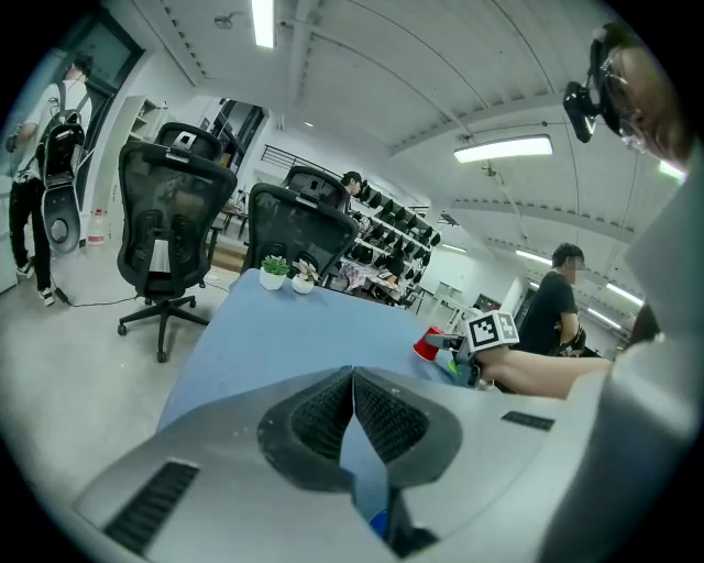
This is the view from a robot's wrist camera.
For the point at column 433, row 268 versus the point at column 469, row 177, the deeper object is the point at column 433, row 268.
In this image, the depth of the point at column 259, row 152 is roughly 4.68m.
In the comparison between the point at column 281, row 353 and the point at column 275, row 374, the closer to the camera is the point at column 275, row 374.
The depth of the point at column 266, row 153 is 4.76m.
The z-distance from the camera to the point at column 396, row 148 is 2.38m.
